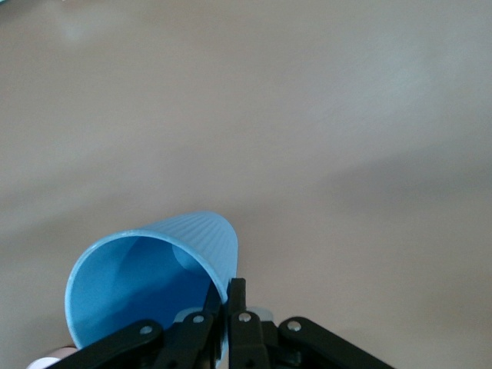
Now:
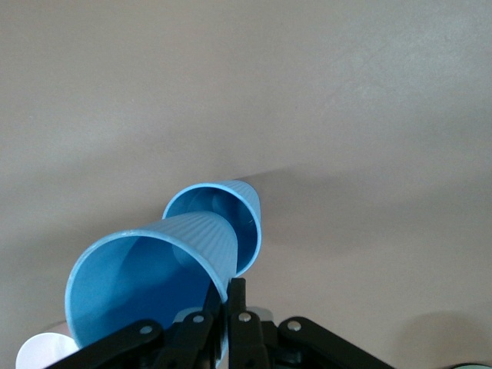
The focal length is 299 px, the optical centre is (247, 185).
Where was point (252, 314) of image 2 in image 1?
on the gripper
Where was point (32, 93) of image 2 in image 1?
[37, 186]
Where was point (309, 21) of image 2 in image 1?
[217, 145]
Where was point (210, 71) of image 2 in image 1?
[155, 175]
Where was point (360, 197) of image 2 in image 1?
[257, 258]
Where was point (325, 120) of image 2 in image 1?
[231, 207]
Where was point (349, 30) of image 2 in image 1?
[242, 151]
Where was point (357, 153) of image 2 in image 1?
[253, 229]
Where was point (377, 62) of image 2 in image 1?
[261, 171]
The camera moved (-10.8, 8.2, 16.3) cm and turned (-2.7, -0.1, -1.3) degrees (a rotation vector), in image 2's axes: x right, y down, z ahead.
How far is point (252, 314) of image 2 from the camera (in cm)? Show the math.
Match in image 1: it moves with the camera, so can't triangulate
Depth by eye ≈ 11.9 cm
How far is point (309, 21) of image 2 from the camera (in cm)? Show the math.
Match in image 1: (217, 145)
Lens distortion: small
Without the rotation = (217, 145) rotated by (2.7, 0.1, 1.3) degrees = (218, 130)
Parallax in y = 130 - 21 = 109 px
Pixels from centre = 130 - 185 = -55 px
Depth = (focal length · move down - pixels from centre · move ahead) / parallax = (299 · 8.2 - (-55) · 16.3) / 109 = (2451.8 - (-896.5)) / 109 = 3348.3 / 109 = 30.7 cm
